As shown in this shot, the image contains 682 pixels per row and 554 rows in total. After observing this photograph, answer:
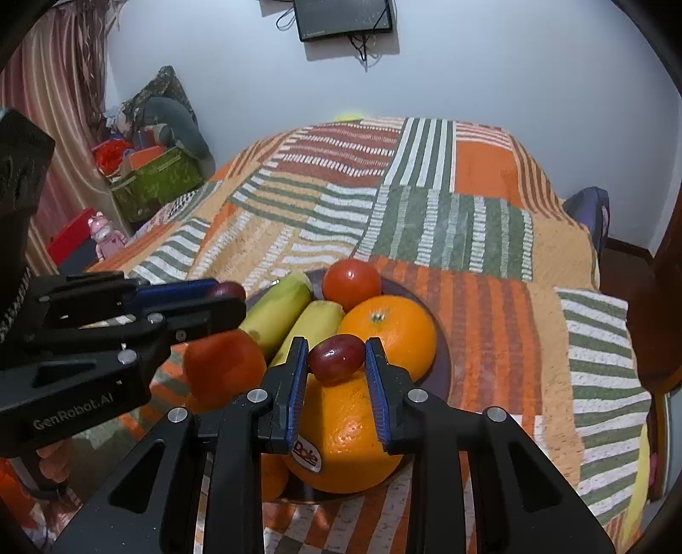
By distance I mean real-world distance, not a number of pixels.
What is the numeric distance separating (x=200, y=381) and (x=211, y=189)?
43.3 centimetres

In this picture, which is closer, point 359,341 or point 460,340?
point 359,341

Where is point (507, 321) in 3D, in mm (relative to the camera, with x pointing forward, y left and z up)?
(182, -143, -32)

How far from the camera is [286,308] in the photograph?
0.20m

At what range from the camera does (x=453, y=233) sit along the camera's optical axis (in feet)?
0.96

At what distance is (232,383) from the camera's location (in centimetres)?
12.3

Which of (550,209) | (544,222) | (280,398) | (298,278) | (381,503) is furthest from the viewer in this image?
(550,209)

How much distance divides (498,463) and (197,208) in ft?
1.59

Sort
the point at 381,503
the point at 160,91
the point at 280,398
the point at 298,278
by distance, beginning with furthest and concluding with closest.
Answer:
the point at 160,91 > the point at 298,278 > the point at 381,503 > the point at 280,398

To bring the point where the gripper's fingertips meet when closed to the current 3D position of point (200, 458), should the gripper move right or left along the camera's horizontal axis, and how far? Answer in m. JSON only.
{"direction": "left", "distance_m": 0.042}

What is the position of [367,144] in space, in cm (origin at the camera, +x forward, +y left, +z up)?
(42.5, -6.1, 24.7)

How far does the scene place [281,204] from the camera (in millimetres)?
355

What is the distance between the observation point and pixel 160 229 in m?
0.40

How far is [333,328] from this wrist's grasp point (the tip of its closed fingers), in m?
0.05

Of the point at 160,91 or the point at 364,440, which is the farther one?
the point at 160,91

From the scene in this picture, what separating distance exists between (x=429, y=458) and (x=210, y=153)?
1723 millimetres

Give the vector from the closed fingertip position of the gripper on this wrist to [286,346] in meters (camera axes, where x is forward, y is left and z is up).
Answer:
(0.045, 0.033, -0.007)

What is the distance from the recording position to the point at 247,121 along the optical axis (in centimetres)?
116.0

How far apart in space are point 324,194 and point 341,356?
0.30 meters

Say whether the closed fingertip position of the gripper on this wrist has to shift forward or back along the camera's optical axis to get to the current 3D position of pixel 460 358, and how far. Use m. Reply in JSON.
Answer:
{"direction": "forward", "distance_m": 0.040}

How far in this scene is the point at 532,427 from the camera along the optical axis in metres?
0.12

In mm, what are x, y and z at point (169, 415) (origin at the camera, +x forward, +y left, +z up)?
(61, 50, -40)

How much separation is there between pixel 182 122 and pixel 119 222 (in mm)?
727

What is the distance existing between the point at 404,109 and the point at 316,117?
418 millimetres

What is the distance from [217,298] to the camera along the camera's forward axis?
11.4 cm

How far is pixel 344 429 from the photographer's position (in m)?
0.10

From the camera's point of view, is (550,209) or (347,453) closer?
(347,453)
